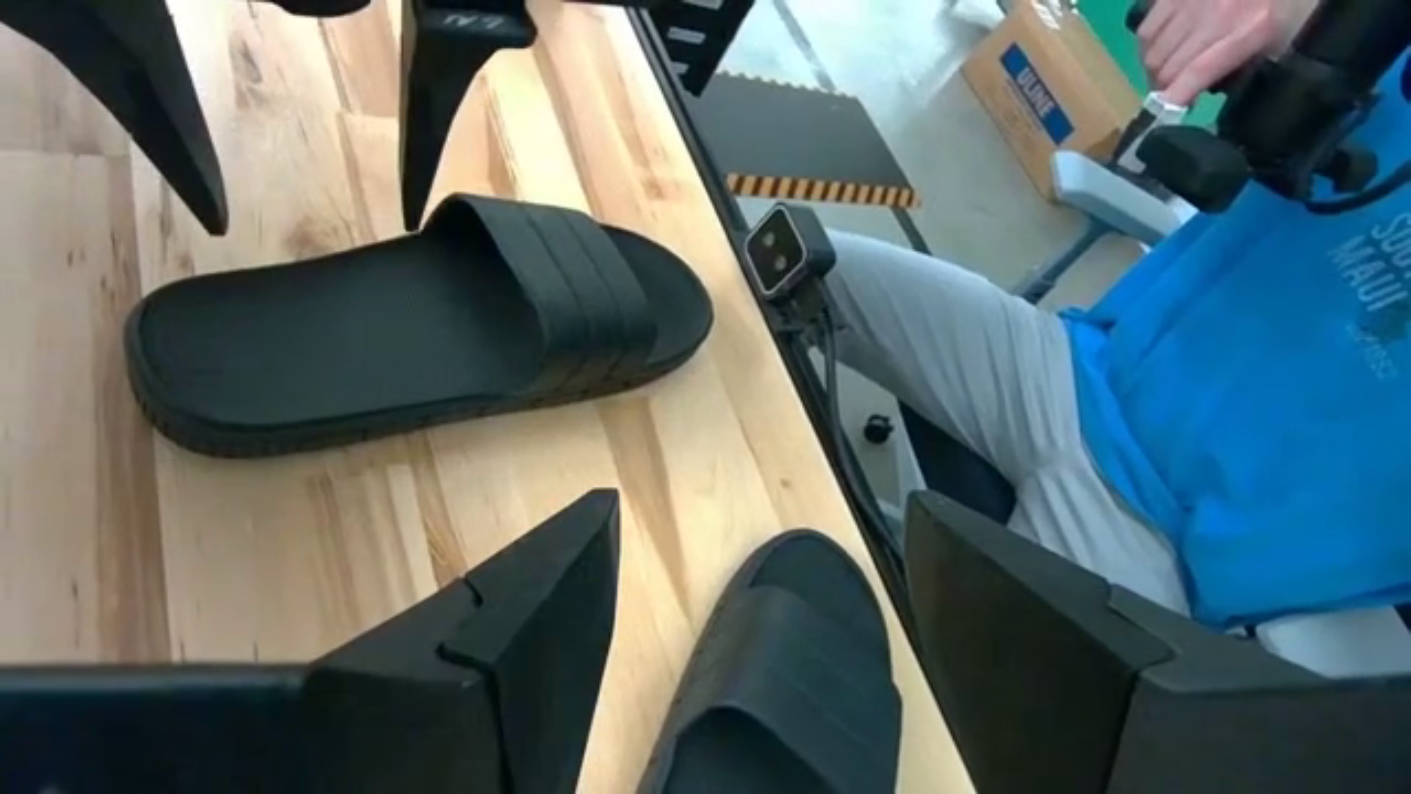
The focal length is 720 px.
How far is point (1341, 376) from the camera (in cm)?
54.1
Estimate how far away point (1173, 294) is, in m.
0.649
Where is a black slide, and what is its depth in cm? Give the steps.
Location: (393, 323)
Edges: (128, 369), (688, 266)
Span in the image = sqrt((688 - 128)^2 + (369 - 266)^2) = 569 px
Real span ≈ 24.9 cm
Distance = focal length * real span / span in the image = 720 * 24.9 / 569 = 31.5 cm
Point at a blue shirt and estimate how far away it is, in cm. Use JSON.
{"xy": [1242, 349], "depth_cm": 60.2}
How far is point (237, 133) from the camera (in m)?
0.350
